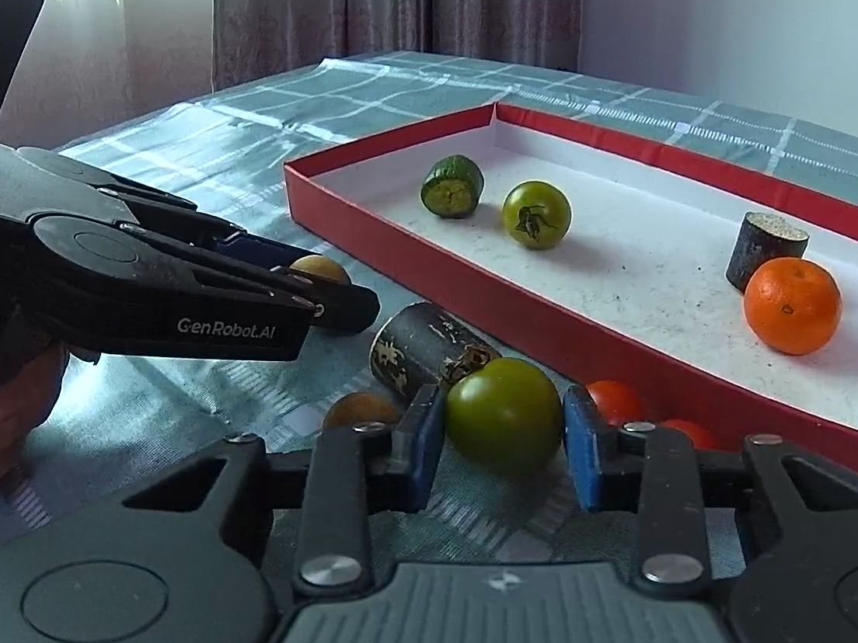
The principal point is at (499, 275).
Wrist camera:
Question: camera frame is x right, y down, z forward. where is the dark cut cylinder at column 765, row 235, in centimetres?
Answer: (12.5, -1.2, 25.5)

